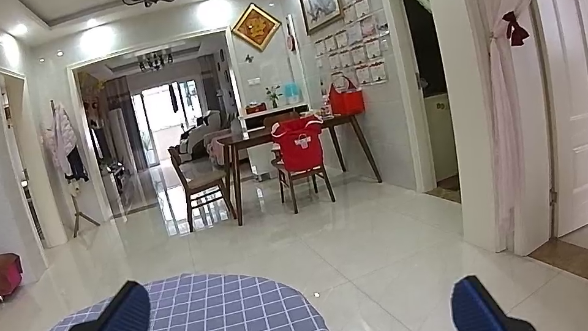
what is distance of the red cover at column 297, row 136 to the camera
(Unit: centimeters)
around 300.1 cm
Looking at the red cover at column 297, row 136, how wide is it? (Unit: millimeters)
around 327 mm
